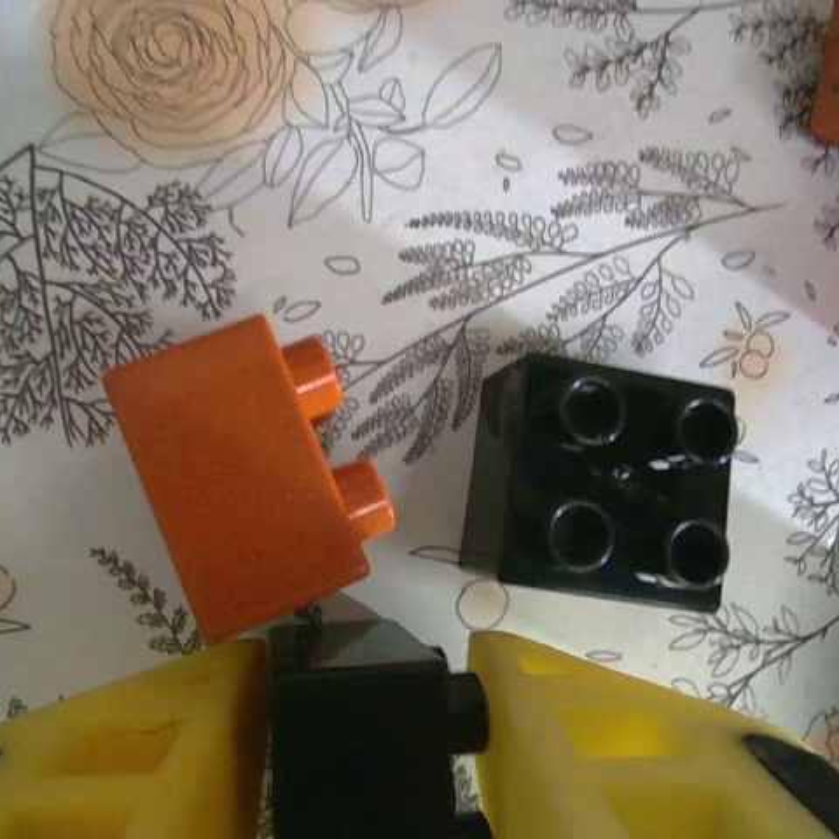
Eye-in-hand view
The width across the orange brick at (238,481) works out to 1.9 cm.
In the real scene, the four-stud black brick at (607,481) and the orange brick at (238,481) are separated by 4.9 cm, point to point.
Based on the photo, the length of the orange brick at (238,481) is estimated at 3.1 cm.
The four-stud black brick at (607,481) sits 9.0 cm from the camera.
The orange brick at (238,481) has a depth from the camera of 7.3 cm.
